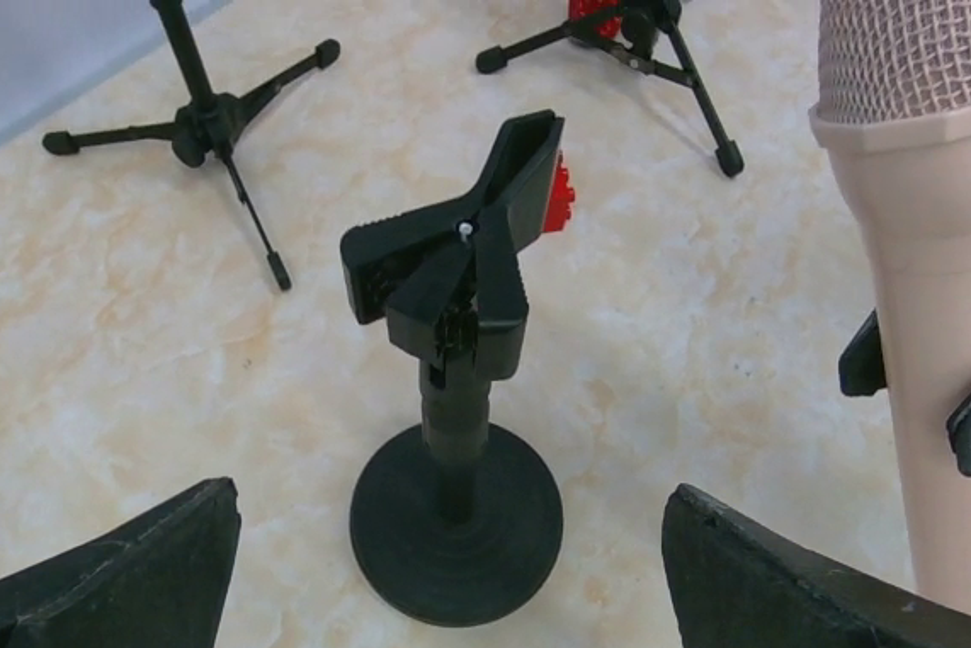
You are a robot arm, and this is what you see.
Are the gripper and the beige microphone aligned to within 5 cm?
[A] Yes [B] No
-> [B]
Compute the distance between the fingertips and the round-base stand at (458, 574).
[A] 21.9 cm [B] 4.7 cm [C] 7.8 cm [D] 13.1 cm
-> [A]
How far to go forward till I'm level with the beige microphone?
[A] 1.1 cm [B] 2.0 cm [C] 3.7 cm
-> [C]
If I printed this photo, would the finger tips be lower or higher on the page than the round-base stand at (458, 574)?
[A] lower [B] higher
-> [B]
